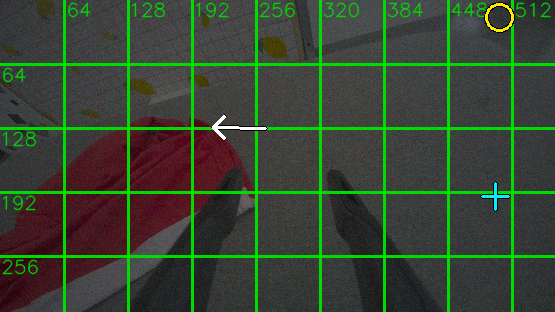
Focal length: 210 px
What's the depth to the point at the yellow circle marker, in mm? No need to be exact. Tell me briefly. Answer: About 887 mm.
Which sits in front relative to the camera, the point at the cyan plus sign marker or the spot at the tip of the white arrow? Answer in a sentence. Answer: That would be the point at the cyan plus sign marker.
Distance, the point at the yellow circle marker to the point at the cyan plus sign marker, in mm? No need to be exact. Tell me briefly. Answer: About 1263 mm apart.
